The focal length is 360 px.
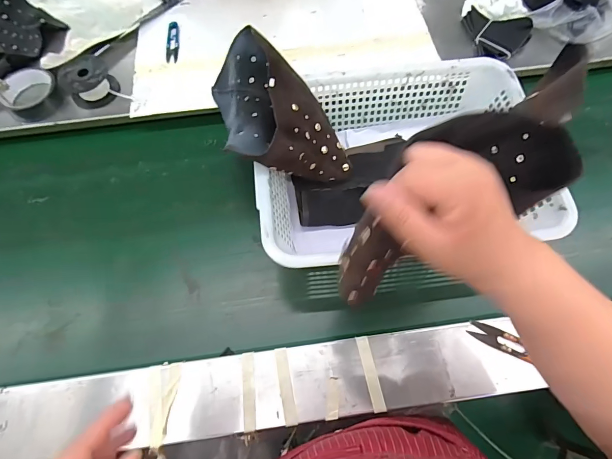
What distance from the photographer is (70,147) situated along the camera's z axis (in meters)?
0.626

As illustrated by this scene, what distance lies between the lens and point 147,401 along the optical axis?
1.424 feet

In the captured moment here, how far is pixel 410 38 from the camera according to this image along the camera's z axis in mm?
665

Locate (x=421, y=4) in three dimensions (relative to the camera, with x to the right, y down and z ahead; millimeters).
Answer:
(234, -455, 719)

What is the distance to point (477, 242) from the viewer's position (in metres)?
0.222

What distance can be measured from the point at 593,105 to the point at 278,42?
58.3cm

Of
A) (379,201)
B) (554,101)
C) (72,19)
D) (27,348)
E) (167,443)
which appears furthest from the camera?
(72,19)

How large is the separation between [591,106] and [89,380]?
0.906 meters

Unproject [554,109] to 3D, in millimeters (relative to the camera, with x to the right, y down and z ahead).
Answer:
(206, -100, 295)

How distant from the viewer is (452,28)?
0.701m

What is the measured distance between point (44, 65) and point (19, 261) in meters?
0.373

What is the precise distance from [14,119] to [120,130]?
17.3 cm

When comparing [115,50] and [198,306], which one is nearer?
[198,306]

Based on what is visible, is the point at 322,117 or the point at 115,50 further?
the point at 115,50

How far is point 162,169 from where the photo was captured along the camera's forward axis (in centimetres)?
61.3

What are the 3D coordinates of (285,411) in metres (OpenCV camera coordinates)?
(-0.025, 0.219, 0.427)

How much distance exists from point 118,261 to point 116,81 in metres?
0.338

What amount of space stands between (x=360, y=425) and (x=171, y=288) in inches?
12.86

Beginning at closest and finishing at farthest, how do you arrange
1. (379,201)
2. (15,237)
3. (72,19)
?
(379,201) → (15,237) → (72,19)

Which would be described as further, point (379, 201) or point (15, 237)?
point (15, 237)

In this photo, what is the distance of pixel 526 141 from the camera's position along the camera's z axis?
0.352m

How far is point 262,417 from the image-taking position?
42.6cm

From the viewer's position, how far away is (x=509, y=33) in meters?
0.638
